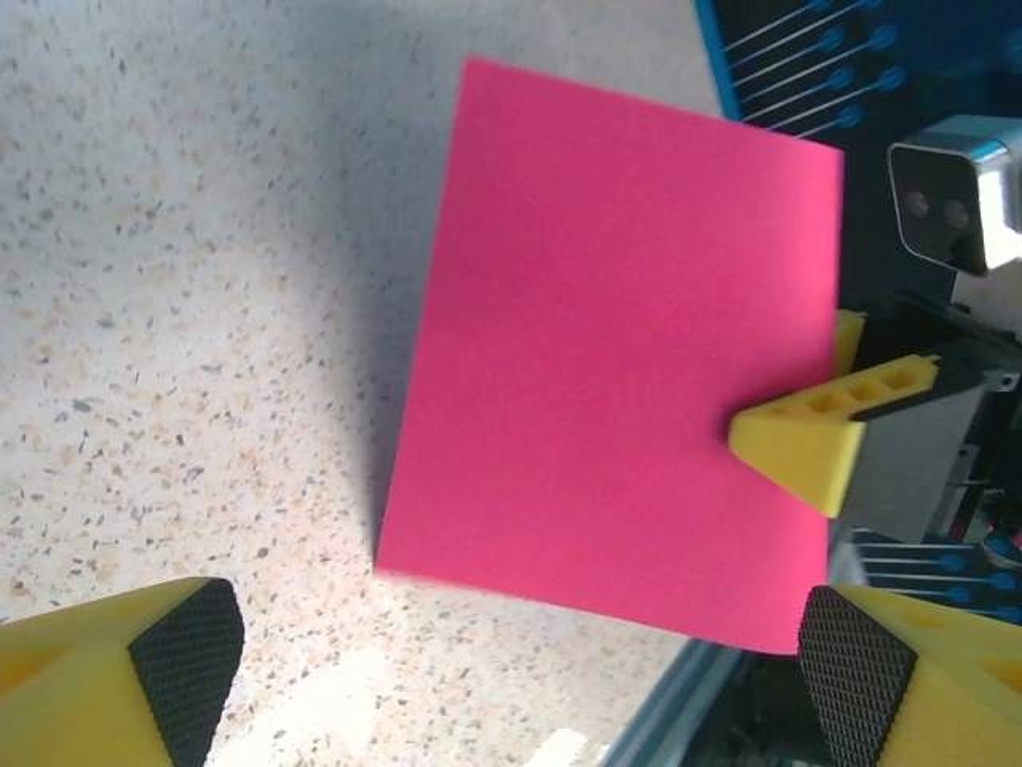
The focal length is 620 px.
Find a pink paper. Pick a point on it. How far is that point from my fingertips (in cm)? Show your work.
Where the fingertips would meet: at (519, 611), depth ≈ 9.3 cm
Pink paper: at (633, 278), depth ≈ 19.9 cm
Ahead = object depth − fingertip depth = 19.9 − 9.3 = 10.6 cm
Right of the fingertips ≈ 3.8 cm
Down from the fingertips ≈ -6.7 cm
Total distance = √(ahead² + right² + down²) = √(10.6² + 3.8² + (-6.7)²) = 13.1 cm
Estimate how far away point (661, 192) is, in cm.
19.1
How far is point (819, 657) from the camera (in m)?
0.09
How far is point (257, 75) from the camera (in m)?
0.24
